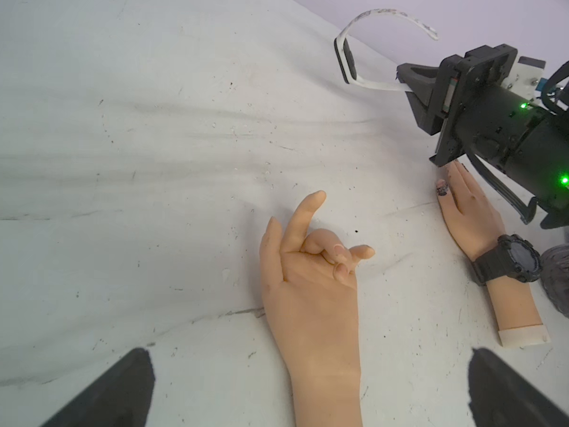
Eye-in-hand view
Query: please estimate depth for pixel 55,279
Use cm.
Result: approx. 23.0cm
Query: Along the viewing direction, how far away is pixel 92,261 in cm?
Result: approx. 24.2cm
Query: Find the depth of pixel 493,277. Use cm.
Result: approx. 35.2cm
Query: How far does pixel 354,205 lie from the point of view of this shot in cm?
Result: approx. 35.8cm
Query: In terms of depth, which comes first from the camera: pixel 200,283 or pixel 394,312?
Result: pixel 200,283
